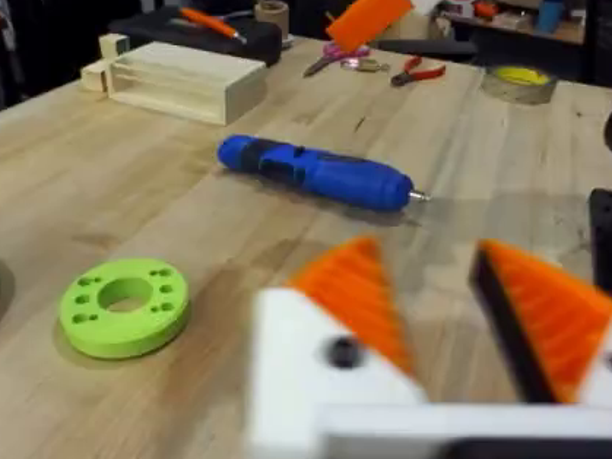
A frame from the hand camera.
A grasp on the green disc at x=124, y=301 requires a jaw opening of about 8 centimeters.
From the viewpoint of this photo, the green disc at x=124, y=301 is 39 centimeters away.
